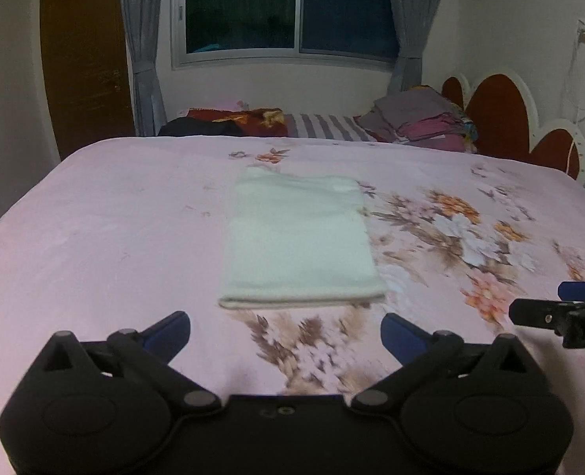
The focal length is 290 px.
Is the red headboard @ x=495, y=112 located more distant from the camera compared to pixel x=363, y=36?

No.

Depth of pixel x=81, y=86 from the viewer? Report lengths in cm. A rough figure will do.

151

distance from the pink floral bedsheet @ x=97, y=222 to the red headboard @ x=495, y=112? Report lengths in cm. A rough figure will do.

188

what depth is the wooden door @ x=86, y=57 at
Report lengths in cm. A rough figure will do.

139

